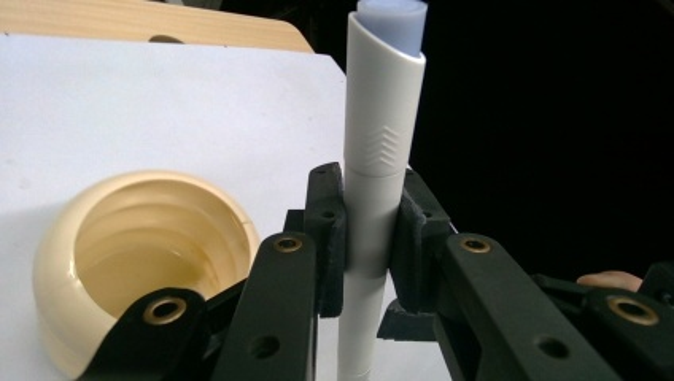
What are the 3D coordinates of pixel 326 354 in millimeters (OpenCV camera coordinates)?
(-7, 136, 282)

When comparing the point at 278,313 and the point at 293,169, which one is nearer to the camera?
the point at 278,313

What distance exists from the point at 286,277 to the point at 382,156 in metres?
0.034

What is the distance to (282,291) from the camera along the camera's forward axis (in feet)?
0.204

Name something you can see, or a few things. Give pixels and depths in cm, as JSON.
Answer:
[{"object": "white marker", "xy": [379, 159], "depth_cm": 7.9}]

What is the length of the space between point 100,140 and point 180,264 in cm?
12.0

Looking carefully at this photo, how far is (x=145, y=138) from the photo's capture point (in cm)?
29.3

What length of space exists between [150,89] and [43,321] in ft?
0.796

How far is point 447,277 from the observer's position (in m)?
0.073

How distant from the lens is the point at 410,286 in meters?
0.082

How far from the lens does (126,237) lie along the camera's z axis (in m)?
0.225

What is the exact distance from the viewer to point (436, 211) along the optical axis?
0.085 m

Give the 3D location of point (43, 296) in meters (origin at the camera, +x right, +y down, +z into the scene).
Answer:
(-0.116, 0.042, 0.136)

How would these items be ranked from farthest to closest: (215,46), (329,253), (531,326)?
(215,46) > (329,253) > (531,326)

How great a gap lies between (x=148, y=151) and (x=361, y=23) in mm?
275

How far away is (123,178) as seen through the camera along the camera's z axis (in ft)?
0.554

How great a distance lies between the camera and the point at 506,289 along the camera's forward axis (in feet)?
0.200

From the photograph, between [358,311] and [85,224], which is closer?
[358,311]
